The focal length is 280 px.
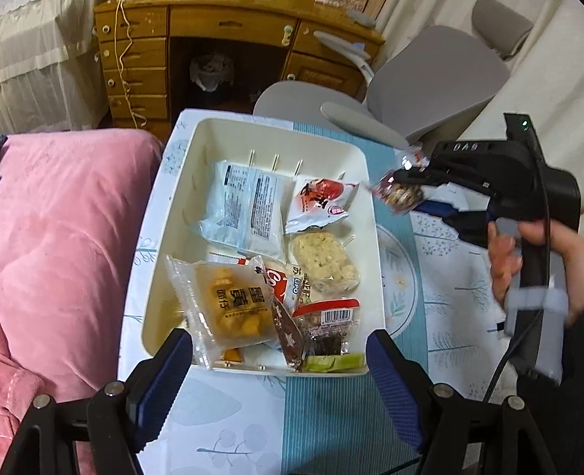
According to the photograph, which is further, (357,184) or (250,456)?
(357,184)

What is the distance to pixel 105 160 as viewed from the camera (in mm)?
509

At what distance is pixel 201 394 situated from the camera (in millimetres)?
271

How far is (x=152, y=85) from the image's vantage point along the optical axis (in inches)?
39.83

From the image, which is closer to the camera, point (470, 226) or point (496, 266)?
point (496, 266)

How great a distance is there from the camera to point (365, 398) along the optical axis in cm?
31.9

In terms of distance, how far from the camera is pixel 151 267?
1.069ft

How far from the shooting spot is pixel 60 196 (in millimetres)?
445

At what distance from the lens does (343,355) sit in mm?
264

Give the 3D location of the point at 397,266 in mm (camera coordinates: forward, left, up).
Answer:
(429, -173, -45)

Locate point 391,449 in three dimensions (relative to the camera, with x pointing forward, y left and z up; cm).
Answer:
(29.0, -14.9, -29.4)

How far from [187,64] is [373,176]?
1.239m

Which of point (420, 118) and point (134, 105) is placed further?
point (134, 105)

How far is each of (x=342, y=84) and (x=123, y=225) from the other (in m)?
1.042

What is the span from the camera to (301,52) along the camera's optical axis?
0.942 m

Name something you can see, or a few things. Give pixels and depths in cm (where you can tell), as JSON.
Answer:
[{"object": "cream plastic bin", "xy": [170, 235], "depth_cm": 28.7}, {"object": "pink quilt", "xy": [53, 244], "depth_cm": 40.5}, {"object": "grey chair", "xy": [427, 87], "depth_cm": 65.0}, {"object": "wooden desk", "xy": [229, 14]}]

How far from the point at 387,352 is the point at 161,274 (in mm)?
233

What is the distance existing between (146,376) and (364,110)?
43.34 inches
